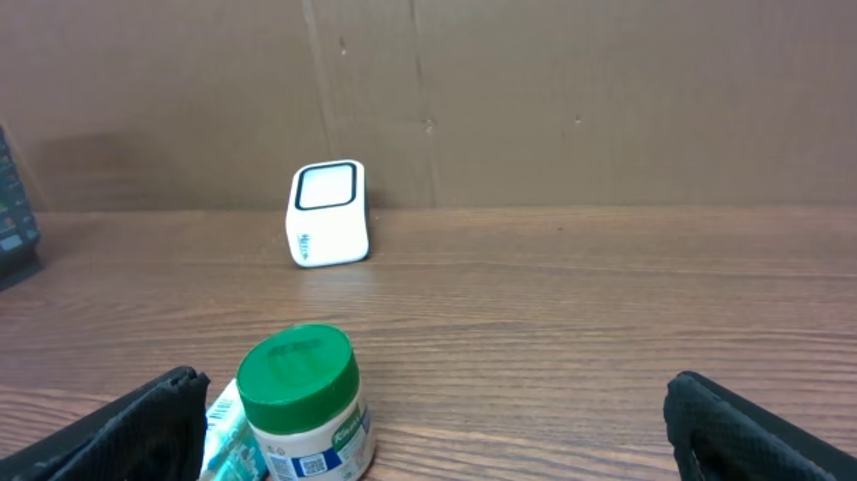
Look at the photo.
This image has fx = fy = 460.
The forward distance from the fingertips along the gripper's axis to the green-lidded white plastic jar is 12.1 cm.
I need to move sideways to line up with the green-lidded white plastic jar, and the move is 8.2 cm to the left.
